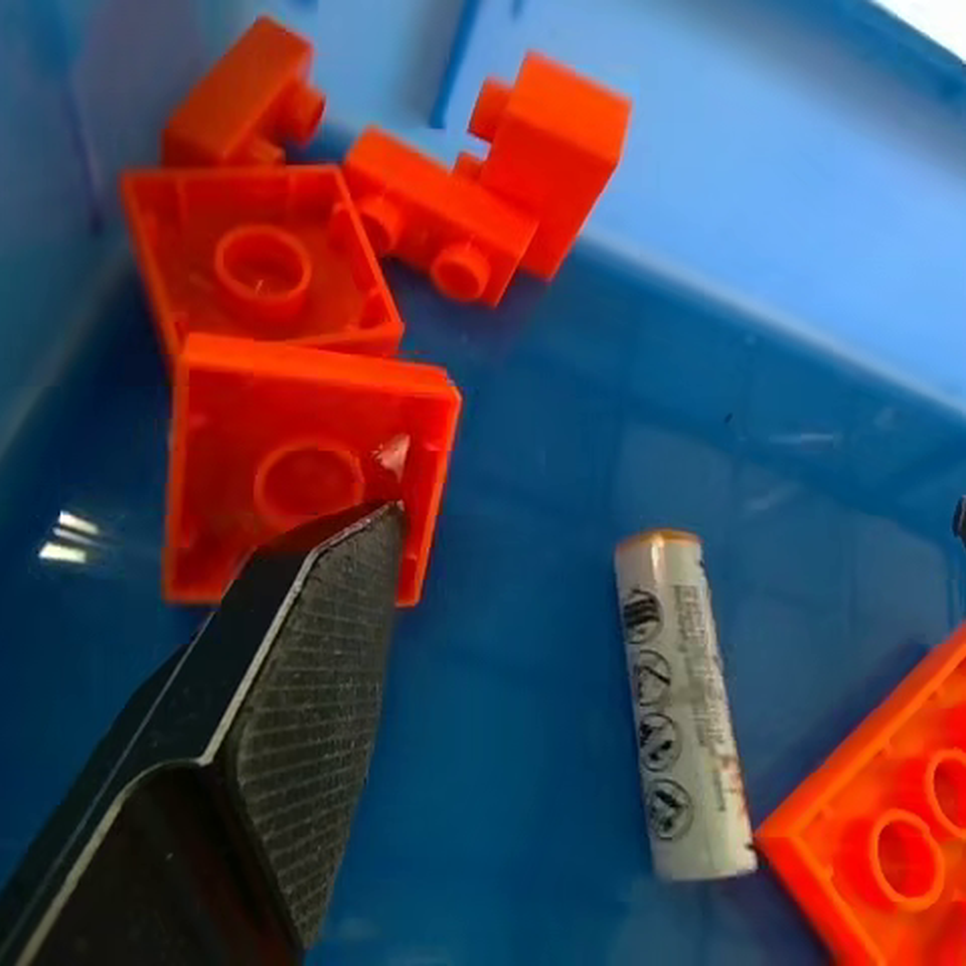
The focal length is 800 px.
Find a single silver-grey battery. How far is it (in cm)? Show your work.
Location: (681, 705)
Edges: (650, 531), (708, 880)
Size in pixels = sqrt((708 - 650)**2 + (880 - 531)**2) = 354 px
Real size ~ 5.4 cm
Distance from the camera = focal length * real size / size in pixels = 800 * 5.4 / 354 = 12.2 cm
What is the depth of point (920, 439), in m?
0.19
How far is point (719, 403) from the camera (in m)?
0.17
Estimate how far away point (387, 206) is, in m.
0.14
